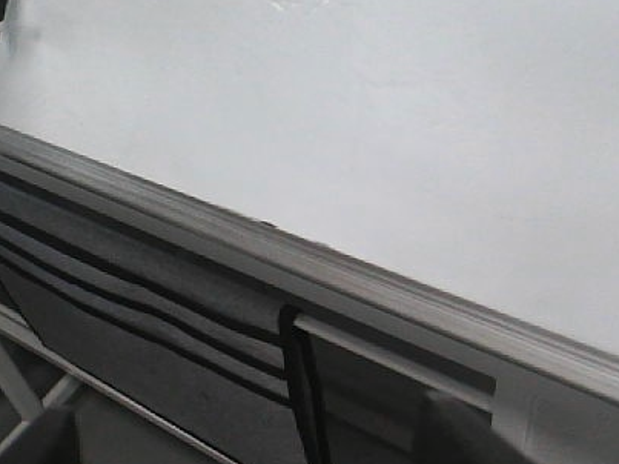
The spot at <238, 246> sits 40 cm from the camera.
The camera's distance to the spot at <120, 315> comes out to 64 cm.
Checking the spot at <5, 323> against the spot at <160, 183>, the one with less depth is the spot at <160, 183>.
